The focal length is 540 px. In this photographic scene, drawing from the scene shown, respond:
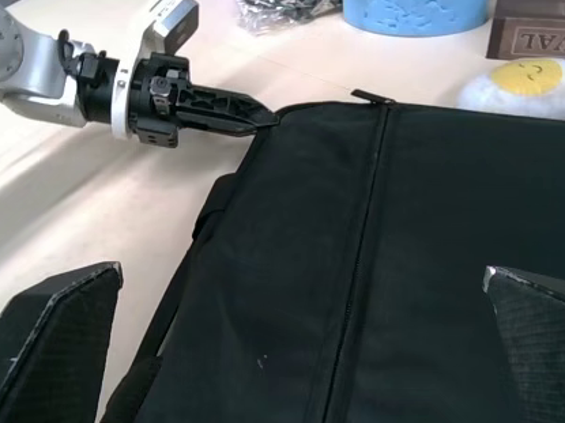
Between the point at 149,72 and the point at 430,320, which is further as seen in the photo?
the point at 149,72

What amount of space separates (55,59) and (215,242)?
0.18m

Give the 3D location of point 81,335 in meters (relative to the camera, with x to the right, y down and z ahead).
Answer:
(-0.031, 0.019, 0.080)

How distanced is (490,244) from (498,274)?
18.0 centimetres

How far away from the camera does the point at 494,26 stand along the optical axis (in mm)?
458

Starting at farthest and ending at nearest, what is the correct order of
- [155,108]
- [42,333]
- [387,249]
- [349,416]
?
[155,108], [387,249], [349,416], [42,333]

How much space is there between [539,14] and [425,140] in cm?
20.0

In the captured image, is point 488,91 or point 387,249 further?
point 488,91

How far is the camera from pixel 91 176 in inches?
16.25

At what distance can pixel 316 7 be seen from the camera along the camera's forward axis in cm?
56.4

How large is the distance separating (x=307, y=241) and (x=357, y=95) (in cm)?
19.3

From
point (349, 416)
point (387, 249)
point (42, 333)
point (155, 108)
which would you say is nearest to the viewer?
point (42, 333)

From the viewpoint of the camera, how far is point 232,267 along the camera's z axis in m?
0.28

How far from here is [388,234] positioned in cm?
28.3

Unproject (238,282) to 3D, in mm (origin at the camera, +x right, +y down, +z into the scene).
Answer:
(-23, 36, 269)

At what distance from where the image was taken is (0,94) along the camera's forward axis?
13.81 inches

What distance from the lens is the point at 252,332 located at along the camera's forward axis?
24.5 cm

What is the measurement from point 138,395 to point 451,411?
13.2 centimetres

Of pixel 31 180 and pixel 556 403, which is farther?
pixel 31 180

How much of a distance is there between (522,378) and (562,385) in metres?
0.01

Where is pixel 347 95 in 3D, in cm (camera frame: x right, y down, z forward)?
(5.4, -9.7, 45.6)

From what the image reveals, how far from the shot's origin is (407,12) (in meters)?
0.51

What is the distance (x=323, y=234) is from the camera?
288 mm
